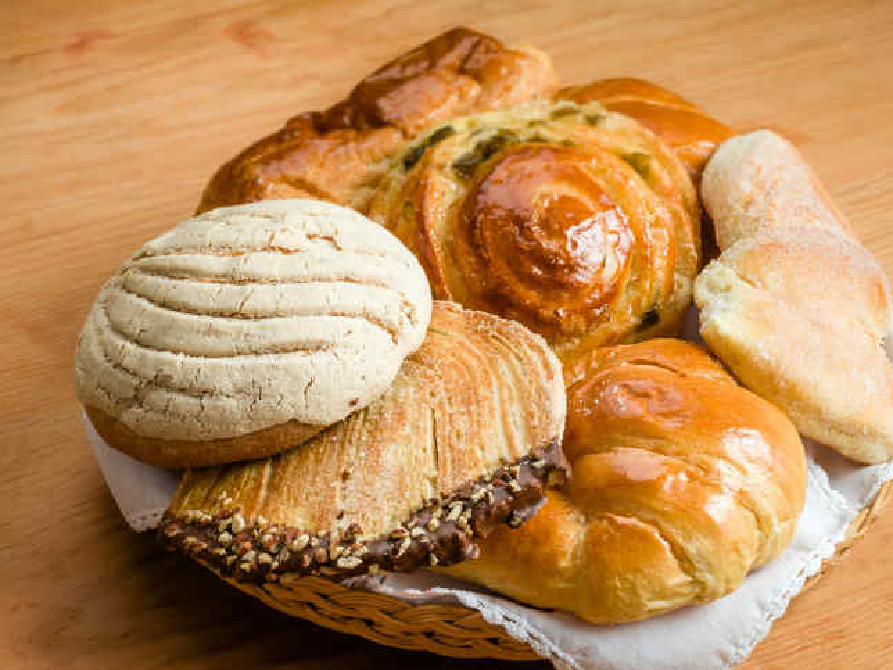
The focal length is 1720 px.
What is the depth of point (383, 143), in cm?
65.0
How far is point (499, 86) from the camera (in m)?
0.673
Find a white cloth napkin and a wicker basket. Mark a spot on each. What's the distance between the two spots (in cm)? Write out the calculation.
White cloth napkin: at (653, 641), depth ≈ 53.0 cm
Wicker basket: at (440, 616), depth ≈ 52.2 cm
Difference across the image ≈ 6.6 cm
Depth difference = 53.0 - 52.2 = 0.8 cm
Total distance = sqrt(difference across the image^2 + depth difference^2) = sqrt(6.6^2 + 0.8^2) = 6.6 cm
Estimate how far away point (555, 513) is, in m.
0.532
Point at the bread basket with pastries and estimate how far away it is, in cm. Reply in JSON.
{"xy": [512, 375], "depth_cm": 53.5}
